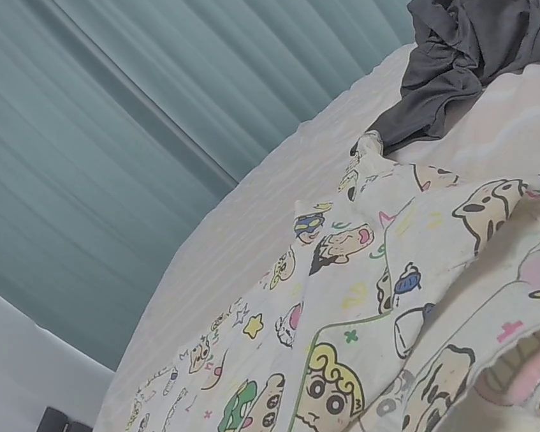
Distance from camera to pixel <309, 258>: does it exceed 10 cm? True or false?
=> True
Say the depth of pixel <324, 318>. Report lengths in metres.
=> Approx. 0.206 m
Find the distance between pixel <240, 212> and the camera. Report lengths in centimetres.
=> Approx. 86.5 cm
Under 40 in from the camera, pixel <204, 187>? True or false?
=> False
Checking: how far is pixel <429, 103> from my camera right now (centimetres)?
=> Approx. 32.8 cm
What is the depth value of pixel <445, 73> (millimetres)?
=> Approx. 355 mm
